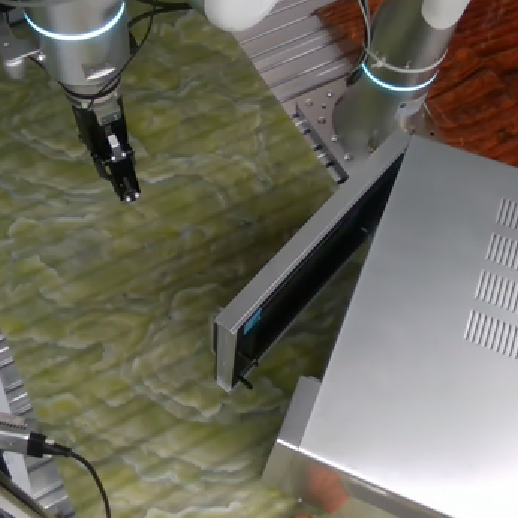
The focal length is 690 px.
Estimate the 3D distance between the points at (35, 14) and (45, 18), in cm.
1.3
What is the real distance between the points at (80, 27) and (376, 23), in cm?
52.6
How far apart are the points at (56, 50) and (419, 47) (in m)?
0.55
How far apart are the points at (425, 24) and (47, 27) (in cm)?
54.5
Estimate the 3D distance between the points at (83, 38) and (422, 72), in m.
0.58
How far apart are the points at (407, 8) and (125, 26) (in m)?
0.44
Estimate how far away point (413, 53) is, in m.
1.01
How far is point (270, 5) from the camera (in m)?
0.66
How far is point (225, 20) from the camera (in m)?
0.64
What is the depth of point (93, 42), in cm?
69.6
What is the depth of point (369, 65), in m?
1.08
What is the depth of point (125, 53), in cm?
74.3
